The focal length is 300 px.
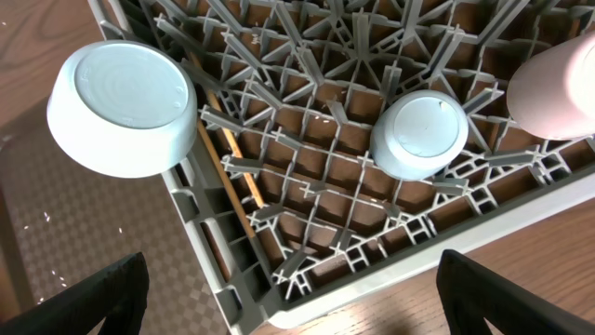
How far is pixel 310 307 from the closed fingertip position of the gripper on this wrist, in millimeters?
236

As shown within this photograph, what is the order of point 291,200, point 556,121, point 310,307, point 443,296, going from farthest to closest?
point 291,200 > point 310,307 > point 556,121 > point 443,296

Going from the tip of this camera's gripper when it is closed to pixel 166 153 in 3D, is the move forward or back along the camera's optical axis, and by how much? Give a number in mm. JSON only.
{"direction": "forward", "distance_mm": 157}

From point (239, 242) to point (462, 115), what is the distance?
0.235 m

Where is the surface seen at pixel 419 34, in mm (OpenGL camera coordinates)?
(128, 134, -307)

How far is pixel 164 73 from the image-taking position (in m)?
0.254

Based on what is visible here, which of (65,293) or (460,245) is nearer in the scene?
(65,293)

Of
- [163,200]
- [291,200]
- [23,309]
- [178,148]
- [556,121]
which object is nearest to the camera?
[556,121]

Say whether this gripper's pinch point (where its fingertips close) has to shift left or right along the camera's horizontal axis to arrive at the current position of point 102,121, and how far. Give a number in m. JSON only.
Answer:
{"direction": "left", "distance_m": 0.138}

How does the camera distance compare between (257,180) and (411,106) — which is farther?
(257,180)

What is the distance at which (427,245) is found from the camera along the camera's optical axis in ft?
0.942

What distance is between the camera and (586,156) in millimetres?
268

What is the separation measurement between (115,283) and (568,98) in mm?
246

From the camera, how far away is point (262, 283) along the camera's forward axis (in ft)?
1.068

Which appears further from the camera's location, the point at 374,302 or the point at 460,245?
the point at 374,302

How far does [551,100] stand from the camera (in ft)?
0.643

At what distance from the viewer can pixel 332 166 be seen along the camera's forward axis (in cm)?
32.8

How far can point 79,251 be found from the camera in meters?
0.407

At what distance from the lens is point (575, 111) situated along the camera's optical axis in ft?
0.599

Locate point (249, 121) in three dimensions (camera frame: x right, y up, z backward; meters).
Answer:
(-0.051, 0.051, -0.344)

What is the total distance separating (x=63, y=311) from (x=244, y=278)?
245mm

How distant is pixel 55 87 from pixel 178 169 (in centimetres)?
11.4

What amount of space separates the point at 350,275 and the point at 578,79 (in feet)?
0.788

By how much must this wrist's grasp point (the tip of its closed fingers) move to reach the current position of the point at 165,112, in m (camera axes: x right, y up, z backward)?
(-0.104, 0.078, -0.146)

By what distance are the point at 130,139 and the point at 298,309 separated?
225 millimetres

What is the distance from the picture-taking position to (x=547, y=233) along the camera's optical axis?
281 millimetres

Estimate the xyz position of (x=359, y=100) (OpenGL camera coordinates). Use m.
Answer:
(0.069, 0.070, -0.324)
